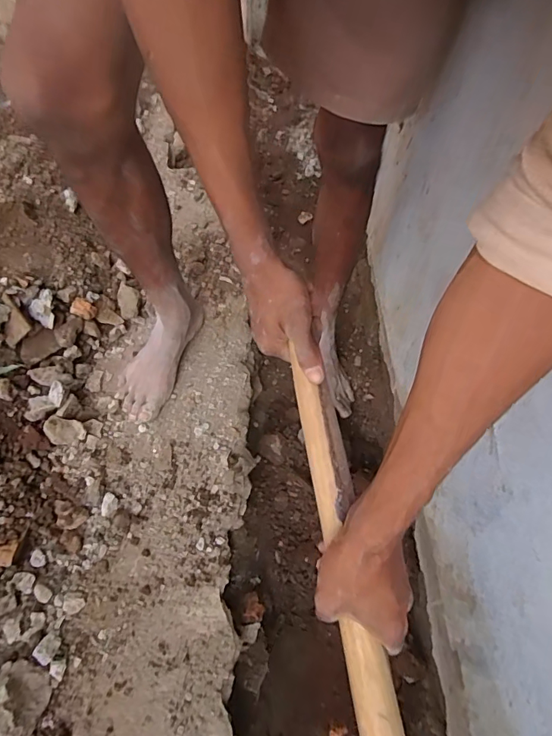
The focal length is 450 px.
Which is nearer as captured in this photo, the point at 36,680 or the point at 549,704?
the point at 549,704

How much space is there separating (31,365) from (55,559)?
301 mm

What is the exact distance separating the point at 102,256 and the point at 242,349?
32.0 cm

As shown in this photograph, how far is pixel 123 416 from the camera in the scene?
2.418 ft

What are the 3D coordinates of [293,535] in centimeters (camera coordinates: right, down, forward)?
(3.1, 30.2, 81.0)

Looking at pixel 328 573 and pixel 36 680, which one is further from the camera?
pixel 36 680

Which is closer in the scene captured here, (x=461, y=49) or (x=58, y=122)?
(x=58, y=122)

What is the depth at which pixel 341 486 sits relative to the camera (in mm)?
400

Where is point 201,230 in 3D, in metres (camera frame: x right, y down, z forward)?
(-0.157, -0.291, 0.934)

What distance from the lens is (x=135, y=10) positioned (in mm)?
303

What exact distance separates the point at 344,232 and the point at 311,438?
0.458 meters

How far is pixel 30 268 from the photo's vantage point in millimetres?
740

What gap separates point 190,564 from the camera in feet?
2.140

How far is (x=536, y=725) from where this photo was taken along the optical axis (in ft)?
1.355

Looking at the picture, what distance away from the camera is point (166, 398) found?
2.481 ft

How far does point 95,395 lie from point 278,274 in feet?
1.601

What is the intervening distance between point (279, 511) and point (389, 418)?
0.282 m

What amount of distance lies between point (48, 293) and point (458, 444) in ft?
2.209

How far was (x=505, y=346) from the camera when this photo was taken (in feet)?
0.878

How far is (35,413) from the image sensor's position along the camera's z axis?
0.678 meters

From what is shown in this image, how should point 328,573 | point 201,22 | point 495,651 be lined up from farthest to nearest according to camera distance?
point 495,651
point 328,573
point 201,22

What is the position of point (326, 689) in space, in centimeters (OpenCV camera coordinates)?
(8.3, 54.0, 76.2)

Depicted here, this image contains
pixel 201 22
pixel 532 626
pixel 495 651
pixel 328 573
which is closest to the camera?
pixel 201 22
